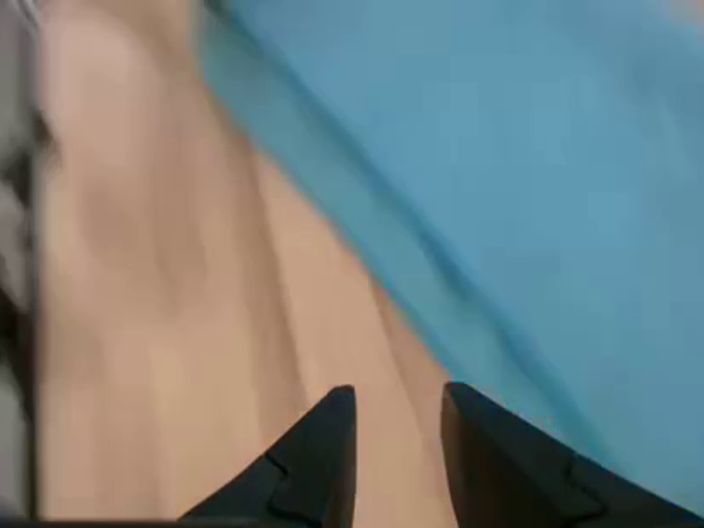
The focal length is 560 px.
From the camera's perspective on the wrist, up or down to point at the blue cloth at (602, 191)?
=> Up, in the camera frame.
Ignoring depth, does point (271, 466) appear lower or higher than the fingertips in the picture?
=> Point (271, 466) is lower in the picture.
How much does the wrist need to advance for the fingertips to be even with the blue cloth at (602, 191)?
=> Roughly 4.8 in.
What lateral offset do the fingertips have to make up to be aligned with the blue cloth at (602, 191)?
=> Close to 3.5 in right.
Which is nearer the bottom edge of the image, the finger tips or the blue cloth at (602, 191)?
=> The finger tips are closer to the bottom edge than the blue cloth at (602, 191).
